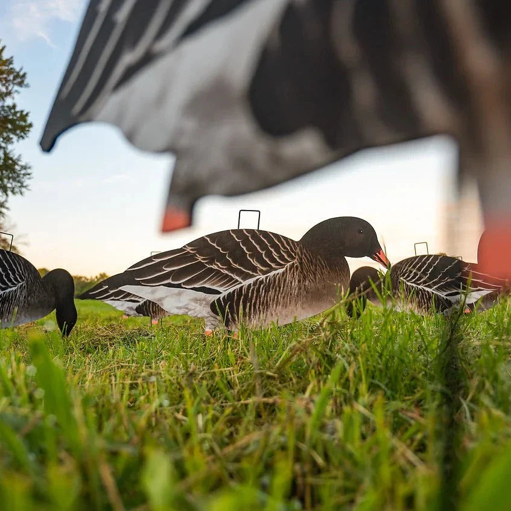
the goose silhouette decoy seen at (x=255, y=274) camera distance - 1.48 metres
